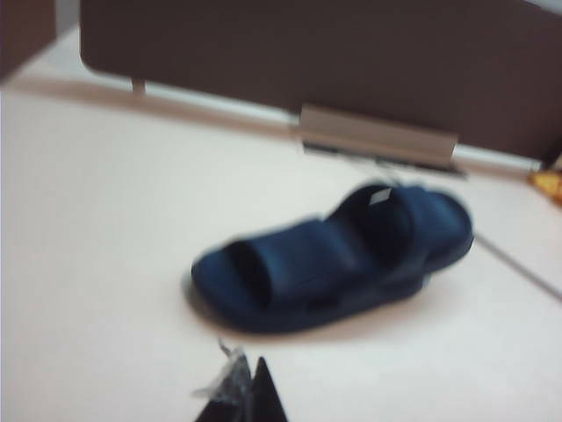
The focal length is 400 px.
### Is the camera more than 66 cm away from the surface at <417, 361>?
no

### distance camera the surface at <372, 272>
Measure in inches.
Its depth is about 15.8 in.

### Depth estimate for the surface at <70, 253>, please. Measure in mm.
Approximately 395 mm.

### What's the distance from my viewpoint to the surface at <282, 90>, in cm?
Around 80.7 cm.

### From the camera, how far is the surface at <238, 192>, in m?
Roughly 0.567 m.

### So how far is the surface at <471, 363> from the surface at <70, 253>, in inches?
Best guess: 16.6 in.

